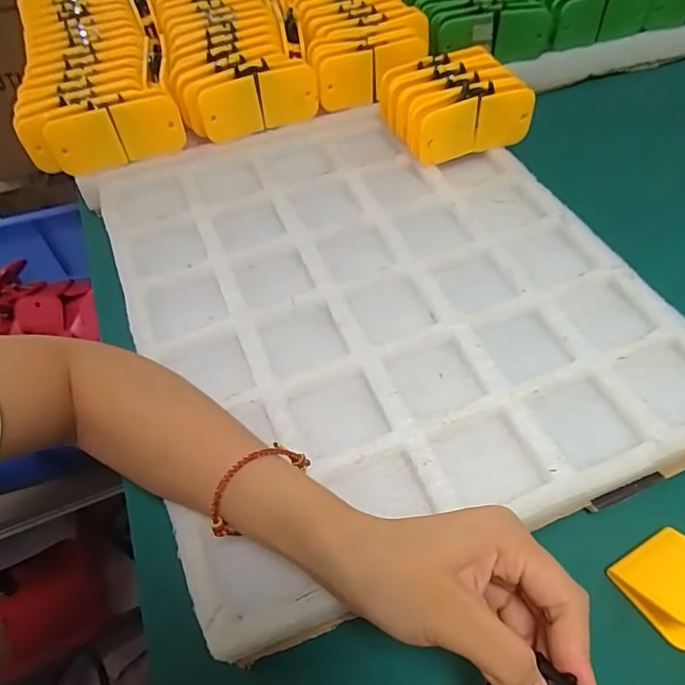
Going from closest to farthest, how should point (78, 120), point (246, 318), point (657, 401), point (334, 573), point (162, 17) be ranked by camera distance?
point (334, 573) < point (657, 401) < point (246, 318) < point (78, 120) < point (162, 17)

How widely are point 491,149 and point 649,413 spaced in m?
0.30

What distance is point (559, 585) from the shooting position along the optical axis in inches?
7.66

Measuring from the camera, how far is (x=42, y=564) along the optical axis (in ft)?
2.23

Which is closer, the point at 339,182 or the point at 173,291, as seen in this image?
the point at 173,291

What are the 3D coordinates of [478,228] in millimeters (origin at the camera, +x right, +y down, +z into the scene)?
(113, -90, 447)

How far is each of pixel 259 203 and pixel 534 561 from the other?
38.9cm

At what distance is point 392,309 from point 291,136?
24.4 cm

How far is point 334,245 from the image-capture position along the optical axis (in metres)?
0.44

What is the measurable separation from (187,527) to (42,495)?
24.1 centimetres

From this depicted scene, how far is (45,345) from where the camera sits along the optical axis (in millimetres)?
309

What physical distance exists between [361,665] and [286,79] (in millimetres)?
491

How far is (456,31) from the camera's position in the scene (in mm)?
590

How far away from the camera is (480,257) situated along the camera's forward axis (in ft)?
1.39

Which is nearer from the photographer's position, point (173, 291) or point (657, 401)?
point (657, 401)

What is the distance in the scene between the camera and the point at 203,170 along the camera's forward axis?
0.52 meters

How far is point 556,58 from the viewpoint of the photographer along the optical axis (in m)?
0.62

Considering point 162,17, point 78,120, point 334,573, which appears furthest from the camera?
point 162,17

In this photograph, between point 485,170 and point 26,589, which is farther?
point 26,589

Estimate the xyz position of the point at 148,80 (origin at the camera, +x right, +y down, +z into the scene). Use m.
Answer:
(-0.177, -0.238, 0.548)

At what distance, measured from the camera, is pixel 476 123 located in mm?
490

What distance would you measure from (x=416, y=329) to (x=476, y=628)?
22.7 cm

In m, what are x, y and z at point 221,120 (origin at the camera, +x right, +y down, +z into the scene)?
(-0.109, -0.200, 0.535)
